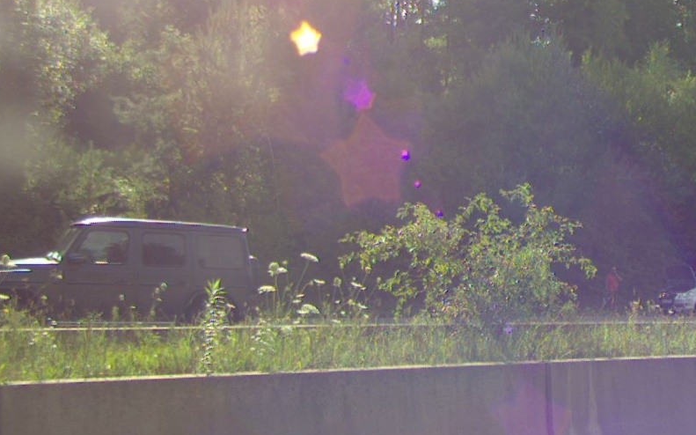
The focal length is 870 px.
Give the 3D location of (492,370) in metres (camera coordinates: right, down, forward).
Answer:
(1.01, 1.02, 5.93)

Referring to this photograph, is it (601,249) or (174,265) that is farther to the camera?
(601,249)

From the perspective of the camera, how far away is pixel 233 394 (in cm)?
529

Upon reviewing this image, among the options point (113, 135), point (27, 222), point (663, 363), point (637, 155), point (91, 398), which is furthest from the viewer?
point (113, 135)

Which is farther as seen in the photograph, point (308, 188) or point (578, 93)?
point (578, 93)

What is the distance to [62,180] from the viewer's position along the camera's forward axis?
28.5 metres

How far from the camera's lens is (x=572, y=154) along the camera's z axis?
106ft

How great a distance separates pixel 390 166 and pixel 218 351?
2500 cm

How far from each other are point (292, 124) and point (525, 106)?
28.9 ft

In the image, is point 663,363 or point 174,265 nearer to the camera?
point 663,363

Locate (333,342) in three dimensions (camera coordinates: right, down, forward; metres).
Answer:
(-0.10, 0.89, 6.53)

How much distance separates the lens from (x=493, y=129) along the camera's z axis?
32.1 m

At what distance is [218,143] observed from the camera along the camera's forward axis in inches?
1124

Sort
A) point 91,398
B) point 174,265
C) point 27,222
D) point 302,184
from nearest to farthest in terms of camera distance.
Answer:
point 91,398 → point 174,265 → point 27,222 → point 302,184

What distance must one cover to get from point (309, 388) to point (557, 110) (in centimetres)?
3041

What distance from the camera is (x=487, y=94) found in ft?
109

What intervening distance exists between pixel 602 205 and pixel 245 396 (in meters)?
31.9

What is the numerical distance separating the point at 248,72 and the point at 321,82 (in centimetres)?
307

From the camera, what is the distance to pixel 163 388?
5110 mm

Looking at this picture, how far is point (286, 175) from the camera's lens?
101 feet

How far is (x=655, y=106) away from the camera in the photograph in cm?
3407

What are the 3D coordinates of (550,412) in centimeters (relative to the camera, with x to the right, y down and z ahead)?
(145, 134, 603)

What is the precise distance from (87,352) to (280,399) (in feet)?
4.43
